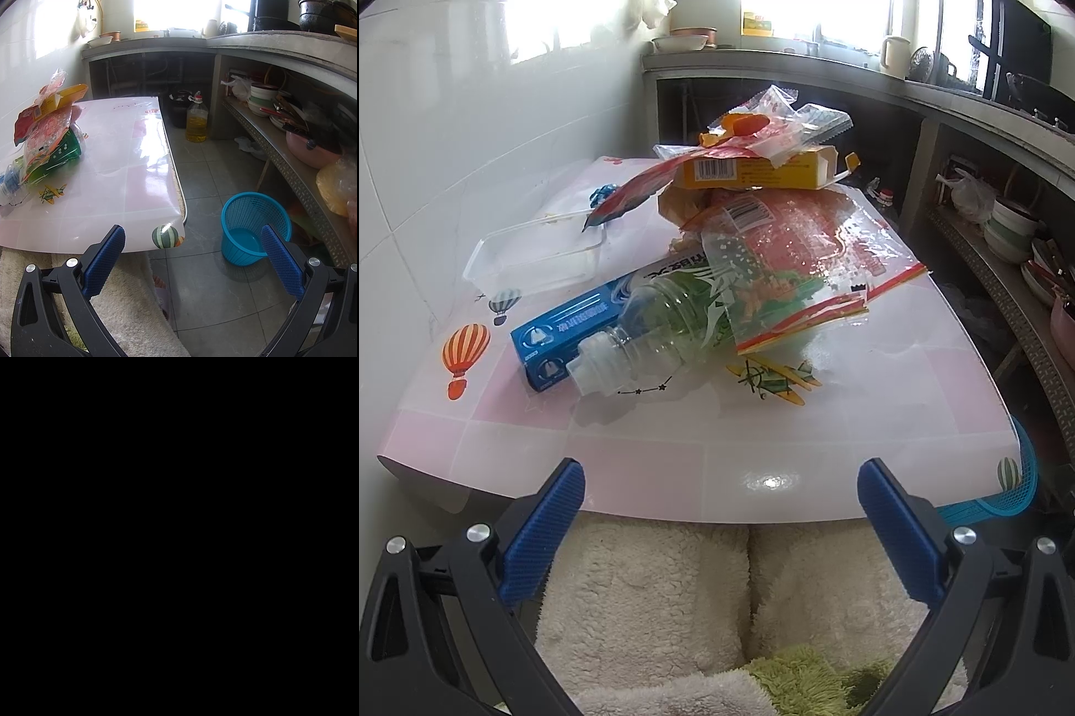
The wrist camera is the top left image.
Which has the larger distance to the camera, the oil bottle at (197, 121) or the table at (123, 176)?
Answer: The oil bottle
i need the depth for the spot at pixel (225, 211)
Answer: 53.3 cm
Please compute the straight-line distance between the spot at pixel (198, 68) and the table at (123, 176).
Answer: 148.0 cm
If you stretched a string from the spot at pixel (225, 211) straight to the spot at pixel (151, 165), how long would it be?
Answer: 34.1 cm
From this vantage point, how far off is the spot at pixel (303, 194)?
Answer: 41.1 cm
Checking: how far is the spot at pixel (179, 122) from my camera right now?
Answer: 136.4 cm
